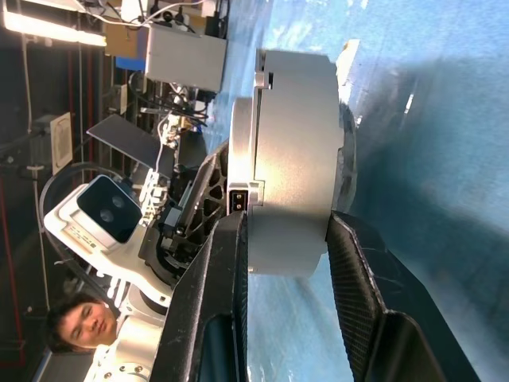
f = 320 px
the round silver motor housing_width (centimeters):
3.3
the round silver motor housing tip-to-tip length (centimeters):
7.6
